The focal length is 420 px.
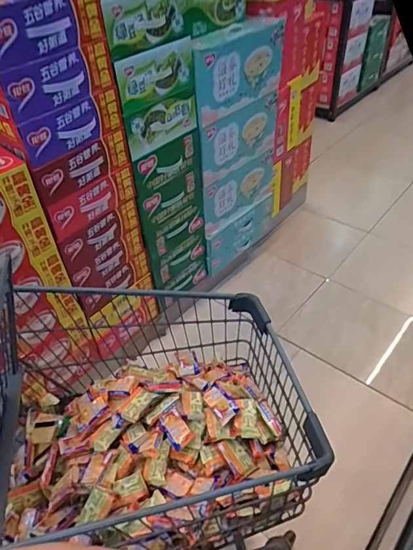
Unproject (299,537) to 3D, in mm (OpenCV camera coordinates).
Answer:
(239, 677, 1076)

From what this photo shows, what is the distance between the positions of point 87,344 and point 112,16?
3.006 feet

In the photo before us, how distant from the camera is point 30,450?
844 mm

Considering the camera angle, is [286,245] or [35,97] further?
[286,245]

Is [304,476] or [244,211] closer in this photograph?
[304,476]

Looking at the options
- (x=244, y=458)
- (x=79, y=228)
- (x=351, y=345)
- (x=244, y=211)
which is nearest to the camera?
(x=244, y=458)

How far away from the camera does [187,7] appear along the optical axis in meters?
1.260

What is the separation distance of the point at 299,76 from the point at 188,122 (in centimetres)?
81.1

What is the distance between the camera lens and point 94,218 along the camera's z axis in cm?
115.4

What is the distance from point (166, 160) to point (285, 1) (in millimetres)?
857

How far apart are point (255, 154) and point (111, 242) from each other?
76.2cm

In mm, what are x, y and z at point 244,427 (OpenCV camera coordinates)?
(68, 272, 745)

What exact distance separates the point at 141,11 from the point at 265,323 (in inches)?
35.32

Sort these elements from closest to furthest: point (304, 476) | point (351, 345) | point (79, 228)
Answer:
point (304, 476) < point (79, 228) < point (351, 345)

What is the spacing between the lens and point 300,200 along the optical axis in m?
2.389

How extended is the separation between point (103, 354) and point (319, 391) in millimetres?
742

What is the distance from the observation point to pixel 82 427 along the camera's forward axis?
780mm

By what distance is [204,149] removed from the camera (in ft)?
4.678

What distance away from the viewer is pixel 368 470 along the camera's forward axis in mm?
1209

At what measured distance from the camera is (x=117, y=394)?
801mm

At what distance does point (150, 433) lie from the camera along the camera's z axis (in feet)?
2.502

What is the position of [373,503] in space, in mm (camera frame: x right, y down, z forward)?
(467, 637, 1164)

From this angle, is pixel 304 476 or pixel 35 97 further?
pixel 35 97
